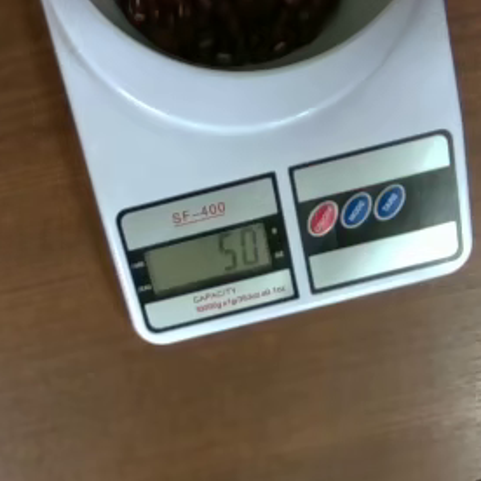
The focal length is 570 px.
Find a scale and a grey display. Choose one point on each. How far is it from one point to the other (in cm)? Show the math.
Scale: at (279, 171), depth ≈ 23.3 cm
Grey display: at (225, 255), depth ≈ 24.2 cm
Offset in the image plane ≈ 4.0 cm
Depth offset = 24.2 - 23.3 = 0.9 cm
Straight-line distance = sqrt(offset in the image plane^2 + depth offset^2) = sqrt(4.0^2 + 0.9^2) = 4.1 cm
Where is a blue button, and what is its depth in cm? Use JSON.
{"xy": [358, 208], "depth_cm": 23.9}
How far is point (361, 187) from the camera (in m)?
0.236
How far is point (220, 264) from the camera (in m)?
0.243
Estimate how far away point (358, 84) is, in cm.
22.3
